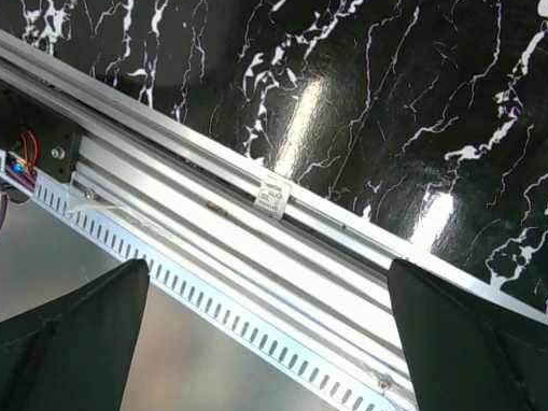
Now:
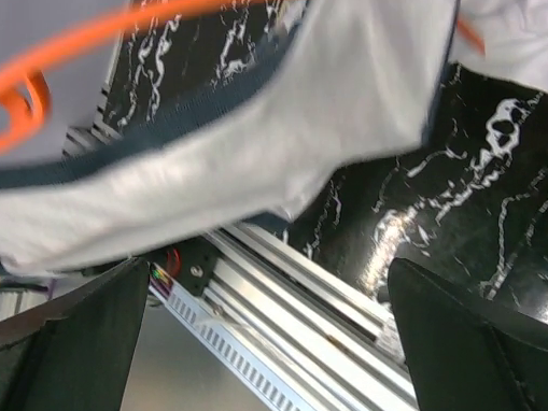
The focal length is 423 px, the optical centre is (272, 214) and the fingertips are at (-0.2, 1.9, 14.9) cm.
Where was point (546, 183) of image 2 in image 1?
[410, 2]
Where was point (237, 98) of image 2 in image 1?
out of view
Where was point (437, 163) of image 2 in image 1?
out of view
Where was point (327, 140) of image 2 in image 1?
out of view
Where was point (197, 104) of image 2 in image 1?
out of view
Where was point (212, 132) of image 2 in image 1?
out of view
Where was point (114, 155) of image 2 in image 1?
out of view
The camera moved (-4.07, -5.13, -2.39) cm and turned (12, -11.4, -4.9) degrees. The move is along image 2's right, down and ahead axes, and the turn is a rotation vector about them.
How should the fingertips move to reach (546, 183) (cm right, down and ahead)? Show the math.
Same point in image 1: (410, 2)
Lens distortion: small
With the camera's turn undone = (410, 2) rotated by (-12, 11.4, 4.9) degrees = (510, 106)
Shift in y = 106 - 183 = -77 px
Pixels from centre = 106 - 214 = -108 px
Depth = (focal length × move down - pixels from centre × move ahead) / shift = (423 × (-5.13) - (-108) × (-2.39)) / (-77) = (-2169.99 - 258.12) / (-77) = -2428.11 / (-77) = 31.5 cm
Right of the camera ≈ 20.6 cm
Down from the camera ≈ -2.3 cm
From the fingertips = (right, down, depth) - fingertips = (20.6, -2.3, 31.5) - (-0.2, 1.9, 14.9) = (20.8, -4.2, 16.6) cm
Would closing now pinch that exact spot? no
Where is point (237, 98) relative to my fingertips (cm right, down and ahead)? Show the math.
Same point in image 1: out of view, so can't triangulate
Depth by eye ≈ 17.2 cm
Right of the camera = (x - centre x) × depth / focal length = (237 - 272) × 17.2 / 423 = -1.4 cm
Down from the camera = (y - centre y) × depth / focal length = (98 - 214) × 17.2 / 423 = -4.7 cm
From the fingertips = (right, down, depth) - fingertips = (-1.4, -4.7, 17.2) - (-0.2, 1.9, 14.9) = (-1.2, -6.6, 2.3) cm
Would closing now pinch that exact spot? no
